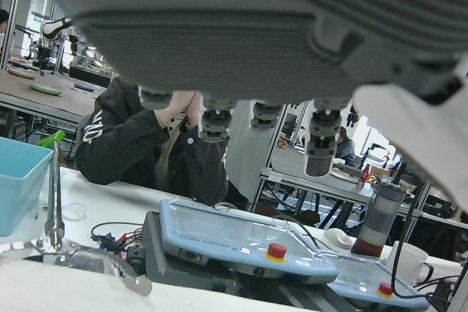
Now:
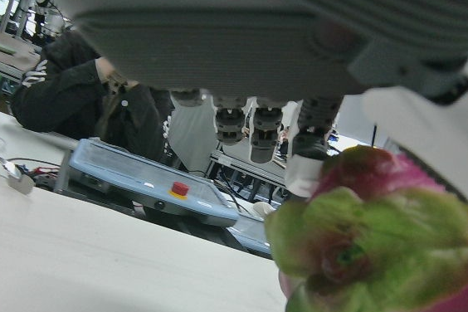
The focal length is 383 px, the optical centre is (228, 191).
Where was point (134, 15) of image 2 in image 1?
on the gripper
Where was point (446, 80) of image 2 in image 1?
on the gripper
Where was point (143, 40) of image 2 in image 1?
on the gripper
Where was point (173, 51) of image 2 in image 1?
on the gripper
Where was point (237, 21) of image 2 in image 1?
on the gripper
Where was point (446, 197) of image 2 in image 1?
out of view
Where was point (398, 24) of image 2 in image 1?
on the gripper
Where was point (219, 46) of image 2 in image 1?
on the gripper
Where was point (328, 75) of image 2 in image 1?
on the gripper
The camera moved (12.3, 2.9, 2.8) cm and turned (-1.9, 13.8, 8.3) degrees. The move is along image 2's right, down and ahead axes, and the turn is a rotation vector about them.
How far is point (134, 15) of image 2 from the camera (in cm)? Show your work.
Match in image 1: it moves with the camera, so can't triangulate
Depth ≈ 7.6 cm
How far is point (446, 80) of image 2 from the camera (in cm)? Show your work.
Match in image 1: it moves with the camera, so can't triangulate
Depth ≈ 6.9 cm
